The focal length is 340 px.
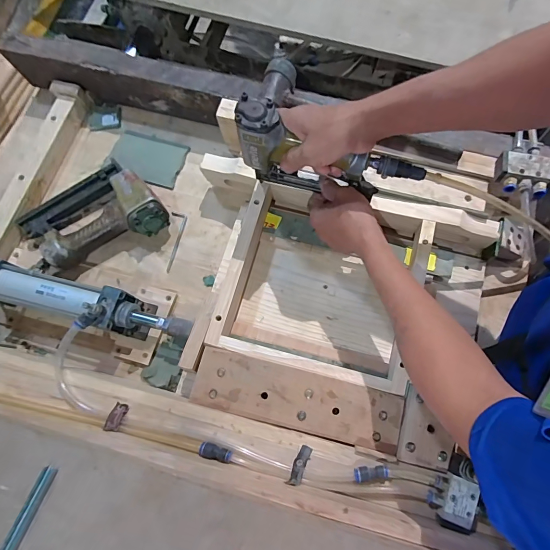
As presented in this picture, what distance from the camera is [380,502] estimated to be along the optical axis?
1.278 feet

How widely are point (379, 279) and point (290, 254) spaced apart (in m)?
0.209

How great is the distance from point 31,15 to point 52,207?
6.601 ft

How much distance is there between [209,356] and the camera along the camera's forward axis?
0.487 meters

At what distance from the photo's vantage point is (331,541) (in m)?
0.321

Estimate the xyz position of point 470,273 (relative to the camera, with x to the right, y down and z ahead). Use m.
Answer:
(0.328, -0.002, 0.538)

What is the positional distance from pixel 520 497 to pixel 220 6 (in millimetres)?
774

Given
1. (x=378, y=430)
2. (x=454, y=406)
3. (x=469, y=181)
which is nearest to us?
(x=454, y=406)

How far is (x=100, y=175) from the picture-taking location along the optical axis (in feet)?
2.141

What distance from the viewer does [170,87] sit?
2.124ft

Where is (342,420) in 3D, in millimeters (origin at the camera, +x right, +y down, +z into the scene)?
(92, 195, 434)

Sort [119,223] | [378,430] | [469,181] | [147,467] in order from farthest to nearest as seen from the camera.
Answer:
1. [119,223]
2. [469,181]
3. [378,430]
4. [147,467]

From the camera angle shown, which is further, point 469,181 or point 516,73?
point 469,181

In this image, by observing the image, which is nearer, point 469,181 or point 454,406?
point 454,406

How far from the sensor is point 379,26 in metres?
0.581

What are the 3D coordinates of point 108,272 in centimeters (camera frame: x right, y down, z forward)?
(-27.3, 0.1, 62.4)

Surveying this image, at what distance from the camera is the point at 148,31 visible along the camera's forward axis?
73.9 cm

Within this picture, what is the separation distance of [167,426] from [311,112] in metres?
0.426

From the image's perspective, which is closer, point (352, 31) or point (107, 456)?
point (107, 456)

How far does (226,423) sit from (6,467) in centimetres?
22.7

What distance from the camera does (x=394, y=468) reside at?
39.1 cm

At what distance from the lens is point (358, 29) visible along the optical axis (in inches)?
22.84

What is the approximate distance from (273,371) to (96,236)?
0.369 meters
